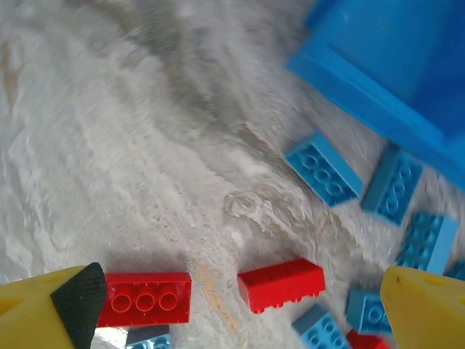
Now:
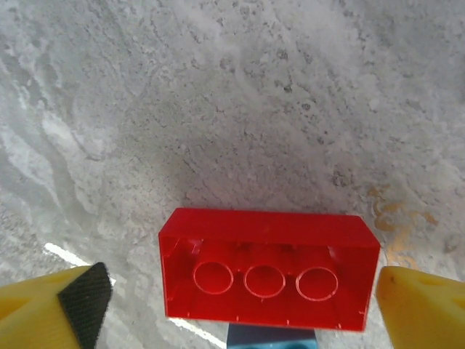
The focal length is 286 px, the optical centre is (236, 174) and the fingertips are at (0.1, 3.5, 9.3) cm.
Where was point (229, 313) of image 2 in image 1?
[128, 321]
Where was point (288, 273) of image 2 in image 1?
[155, 298]
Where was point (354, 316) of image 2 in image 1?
[184, 315]
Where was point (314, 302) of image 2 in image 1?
[167, 310]
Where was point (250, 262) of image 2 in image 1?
[139, 294]
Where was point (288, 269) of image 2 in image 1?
[156, 296]
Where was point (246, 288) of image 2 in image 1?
[136, 307]
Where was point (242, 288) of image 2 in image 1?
[134, 310]
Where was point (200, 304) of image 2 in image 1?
[113, 319]
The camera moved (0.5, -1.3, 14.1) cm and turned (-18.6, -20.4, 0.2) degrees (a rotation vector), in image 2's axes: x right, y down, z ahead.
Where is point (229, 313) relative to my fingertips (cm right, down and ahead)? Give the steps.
Same point in image 1: (128, 321)
Lens distortion: small
Without the rotation = (128, 321) rotated by (18.6, 20.4, -0.2) degrees = (241, 212)
Parallax in y = 212 - 313 = -101 px
Pixels from centre = 212 - 174 = 38 px
Depth = (focal length * move down - pixels from centre * move ahead) / parallax = (286 * (-1.3) - 38 * 14.1) / (-101) = (-371.8 - 535.8) / (-101) = -907.6 / (-101) = 9.0 cm
Right of the camera = (x - centre x) * depth / focal length = (229 - 236) * 9.0 / 286 = -0.2 cm
Down from the camera = (y - centre y) * depth / focal length = (313 - 174) * 9.0 / 286 = 4.4 cm
From the fingertips = (right, down, depth) - fingertips = (-0.2, 4.4, 9.0) - (0.1, 3.5, 9.3) = (-0.3, 0.9, -0.3) cm
Between the fingers? yes
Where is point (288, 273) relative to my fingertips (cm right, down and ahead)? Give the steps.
Same point in image 1: (155, 298)
Lens distortion: small
Without the rotation = (155, 298) rotated by (18.6, 20.4, -0.2) degrees = (262, 195)
Parallax in y = 195 - 273 = -78 px
Pixels from centre = 195 - 174 = 21 px
Depth = (focal length * move down - pixels from centre * move ahead) / parallax = (286 * (-1.3) - 21 * 14.1) / (-78) = (-371.8 - 296.1) / (-78) = -667.9 / (-78) = 8.6 cm
Right of the camera = (x - centre x) * depth / focal length = (288 - 236) * 8.6 / 286 = 1.6 cm
Down from the camera = (y - centre y) * depth / focal length = (273 - 174) * 8.6 / 286 = 3.0 cm
From the fingertips = (right, down, depth) - fingertips = (1.6, 3.0, 8.6) - (0.1, 3.5, 9.3) = (1.5, -0.5, -0.7) cm
Between the fingers? yes
